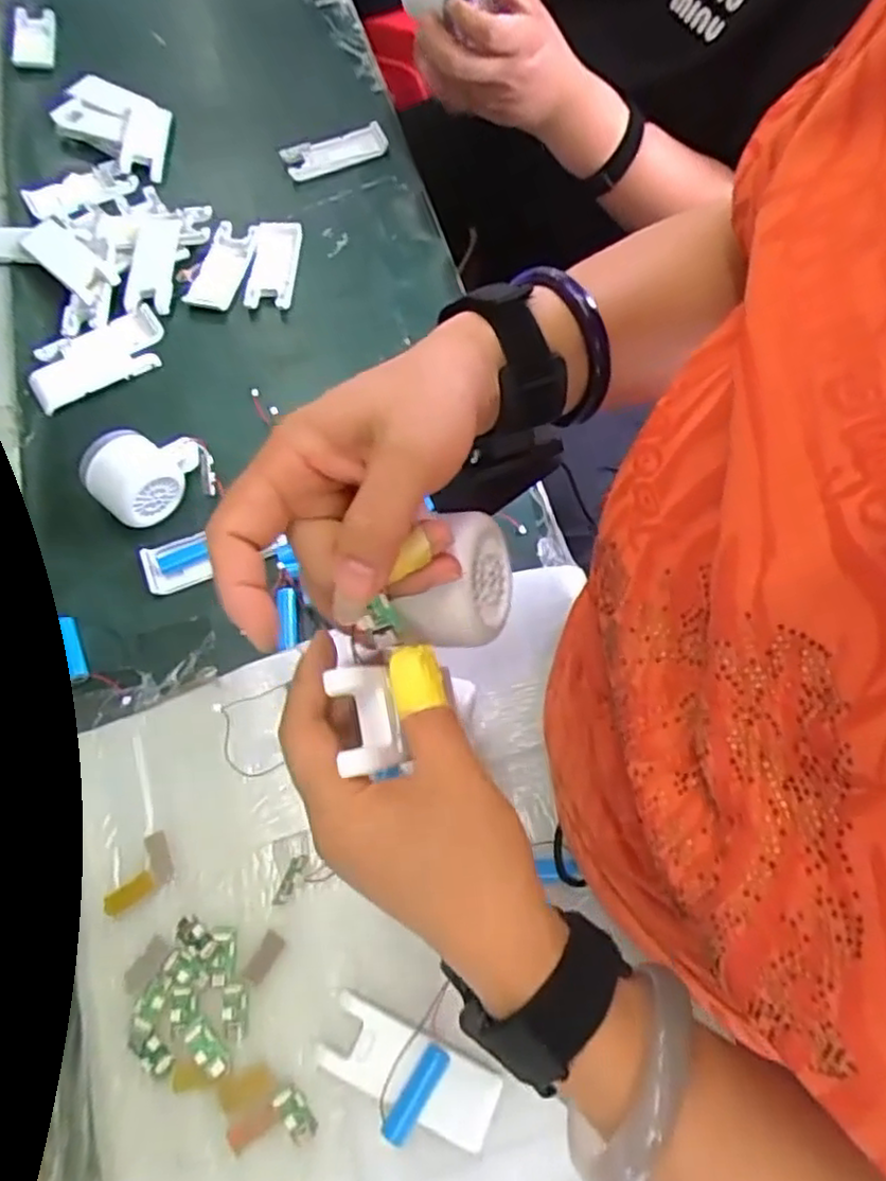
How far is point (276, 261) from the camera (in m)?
0.680
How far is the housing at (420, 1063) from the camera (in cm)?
41.0
